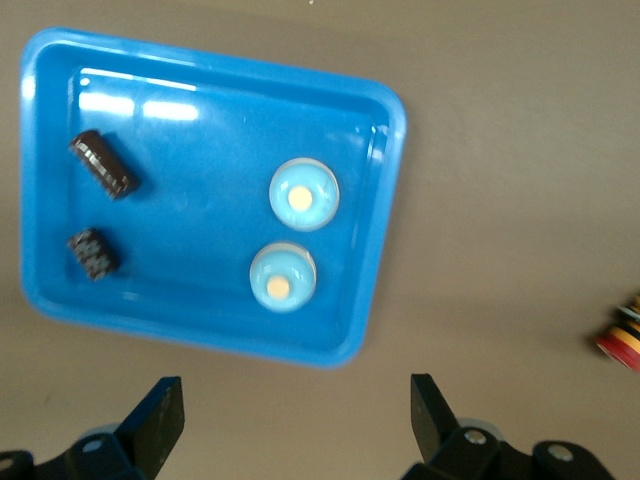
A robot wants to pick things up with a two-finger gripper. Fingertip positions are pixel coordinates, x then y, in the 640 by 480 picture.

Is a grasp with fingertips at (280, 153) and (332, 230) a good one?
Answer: Yes

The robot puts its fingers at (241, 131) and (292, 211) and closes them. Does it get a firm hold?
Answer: No

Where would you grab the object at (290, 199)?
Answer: [[270, 161], [340, 224]]

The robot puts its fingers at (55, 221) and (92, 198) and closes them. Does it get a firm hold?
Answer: No

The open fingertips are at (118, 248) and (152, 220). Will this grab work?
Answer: No

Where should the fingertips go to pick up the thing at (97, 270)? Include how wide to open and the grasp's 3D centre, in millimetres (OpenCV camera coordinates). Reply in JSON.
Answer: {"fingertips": [[65, 248], [133, 244]], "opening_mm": 71, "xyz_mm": [-223, 5, 384]}

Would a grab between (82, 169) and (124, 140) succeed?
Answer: Yes

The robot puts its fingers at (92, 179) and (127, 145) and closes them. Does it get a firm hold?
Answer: Yes

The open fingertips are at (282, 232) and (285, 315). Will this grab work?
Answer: Yes

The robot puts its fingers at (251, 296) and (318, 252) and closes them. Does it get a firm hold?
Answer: Yes

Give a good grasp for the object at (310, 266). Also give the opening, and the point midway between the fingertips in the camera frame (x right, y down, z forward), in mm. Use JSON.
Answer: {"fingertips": [[244, 255], [324, 292]], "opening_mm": 85, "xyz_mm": [-36, 32, 375]}

